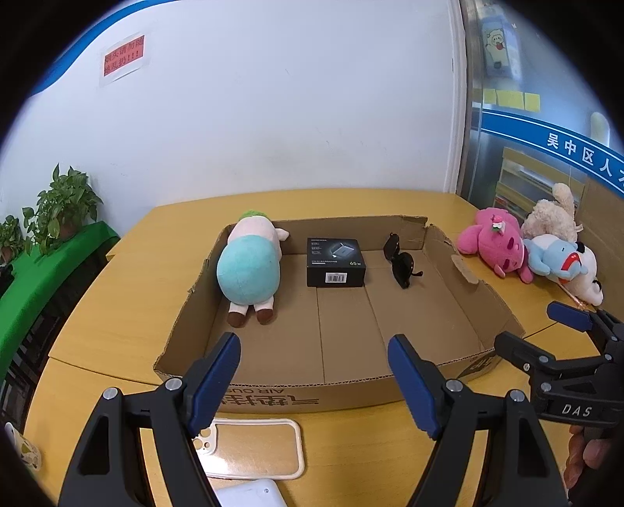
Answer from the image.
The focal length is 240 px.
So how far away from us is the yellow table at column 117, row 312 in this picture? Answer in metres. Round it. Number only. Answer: 0.36
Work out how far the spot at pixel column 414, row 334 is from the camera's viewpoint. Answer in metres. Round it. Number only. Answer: 0.33
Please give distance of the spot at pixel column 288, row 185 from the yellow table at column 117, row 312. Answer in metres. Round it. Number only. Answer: 0.75
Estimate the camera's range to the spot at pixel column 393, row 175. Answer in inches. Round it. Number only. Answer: 36
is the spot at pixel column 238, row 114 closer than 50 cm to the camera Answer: no
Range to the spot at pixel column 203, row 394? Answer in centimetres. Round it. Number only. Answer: 7
